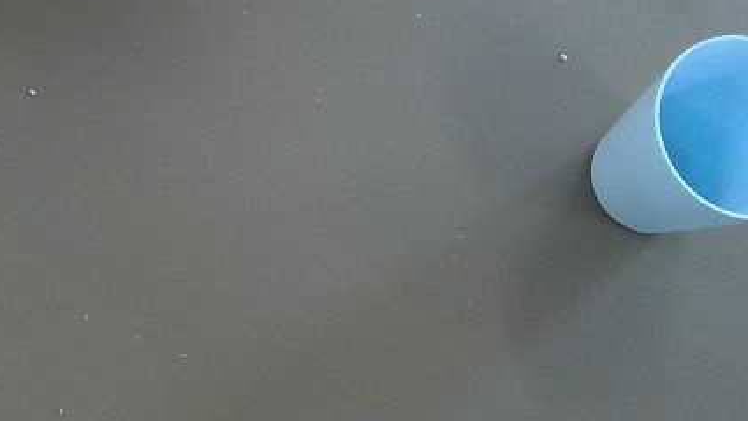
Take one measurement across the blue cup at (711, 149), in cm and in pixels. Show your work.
True size: about 7.5 cm
Edge pixels: (697, 43), (722, 225)
Size in pixels = sqrt((722 - 697)^2 + (225 - 43)^2) = 184 px
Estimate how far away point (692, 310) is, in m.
0.40
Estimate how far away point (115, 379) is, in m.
0.36
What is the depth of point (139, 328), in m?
0.37
